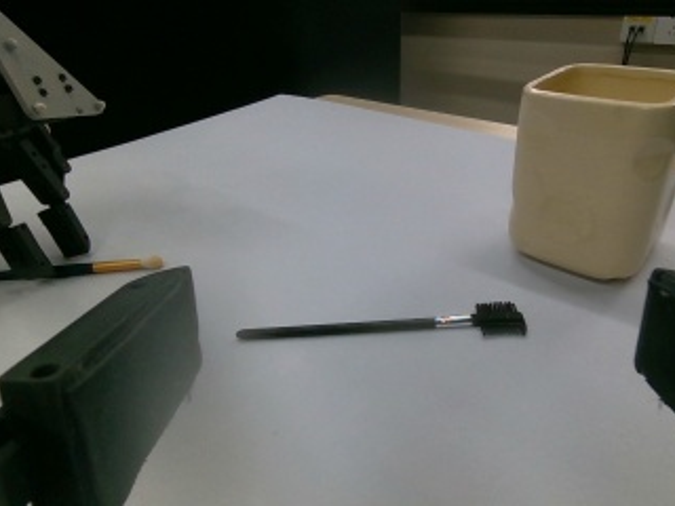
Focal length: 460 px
how far away is the spot at pixel (513, 68) from the camera in this shot
Answer in cm.
=> 150.0 cm
How far are the spot at pixel (20, 410) and the spot at pixel (513, 68) from each other, in cm?
=> 170.5 cm
Let me know whether the spot at pixel (610, 456) is farther from the camera than 10 cm.
=> yes
Can you tell me whether the spot at pixel (465, 49) or the spot at pixel (13, 83) is closer to the camera?
=> the spot at pixel (13, 83)
